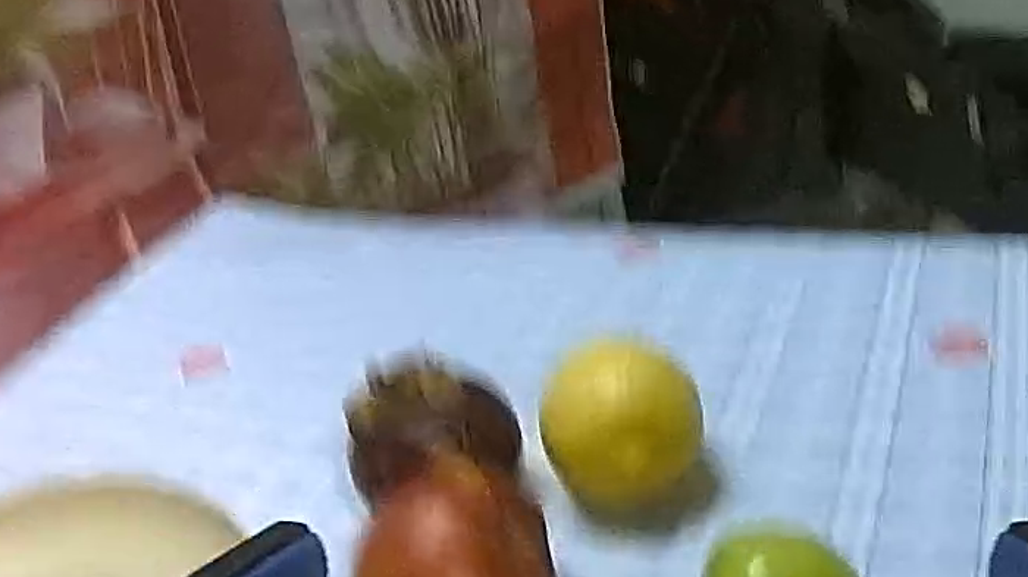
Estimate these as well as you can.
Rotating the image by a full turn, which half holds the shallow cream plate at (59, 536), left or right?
left

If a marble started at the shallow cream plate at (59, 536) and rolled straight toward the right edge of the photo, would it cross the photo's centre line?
yes

